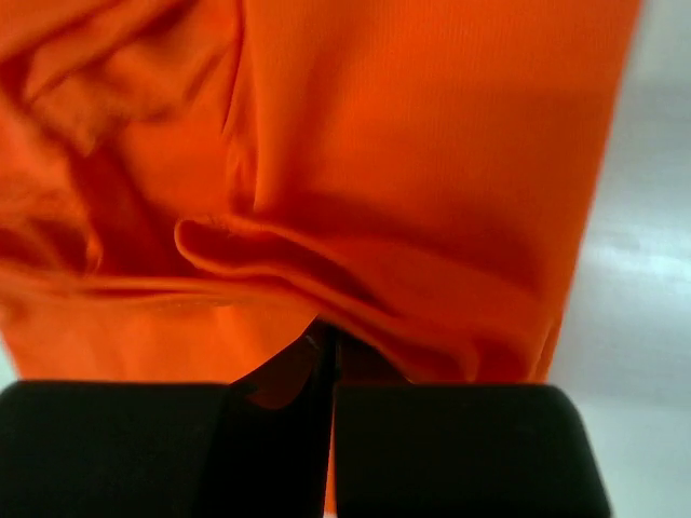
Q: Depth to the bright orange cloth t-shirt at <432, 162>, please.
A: Roughly 0.111 m.
